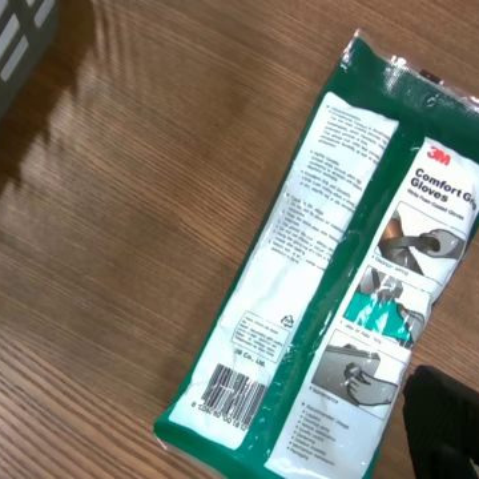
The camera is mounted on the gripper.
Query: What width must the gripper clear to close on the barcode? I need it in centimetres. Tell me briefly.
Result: The physical width of the barcode comes out to 3.5 cm.
